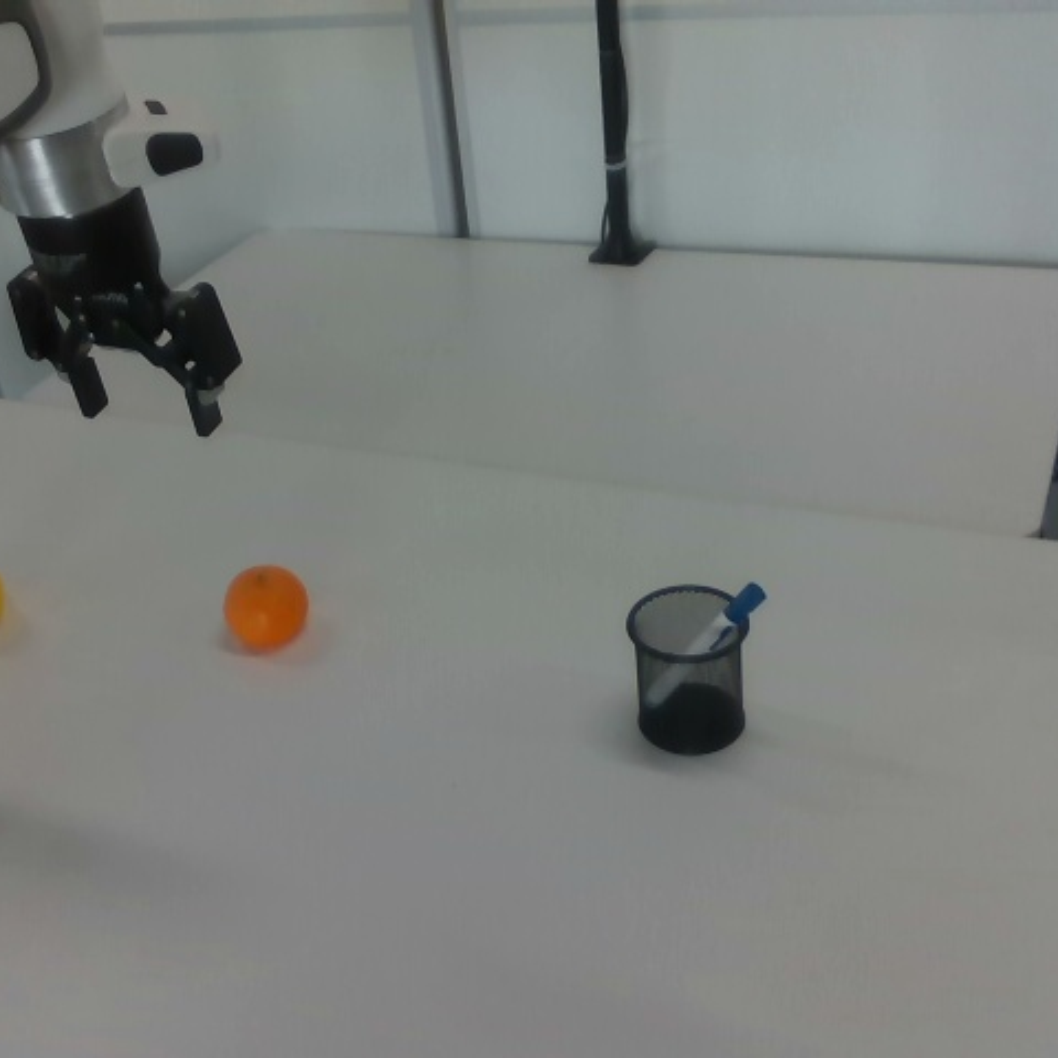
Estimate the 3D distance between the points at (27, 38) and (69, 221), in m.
0.133
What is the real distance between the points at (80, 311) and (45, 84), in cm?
16.9
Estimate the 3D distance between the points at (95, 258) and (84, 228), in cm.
2.0
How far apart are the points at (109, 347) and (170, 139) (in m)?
0.150
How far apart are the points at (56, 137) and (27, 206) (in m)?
0.047
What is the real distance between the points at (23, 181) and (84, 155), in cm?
3.8
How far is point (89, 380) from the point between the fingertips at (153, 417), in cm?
5.0
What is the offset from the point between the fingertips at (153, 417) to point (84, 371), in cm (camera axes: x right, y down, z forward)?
-4.5, -3.1, -0.4
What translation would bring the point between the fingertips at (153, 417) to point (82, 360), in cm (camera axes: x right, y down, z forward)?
-4.6, -3.8, -0.6
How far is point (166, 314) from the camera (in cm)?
83.6
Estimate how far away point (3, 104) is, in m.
0.668
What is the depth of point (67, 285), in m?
0.794
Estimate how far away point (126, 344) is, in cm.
84.5
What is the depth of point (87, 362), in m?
0.896
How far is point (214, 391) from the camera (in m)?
0.861
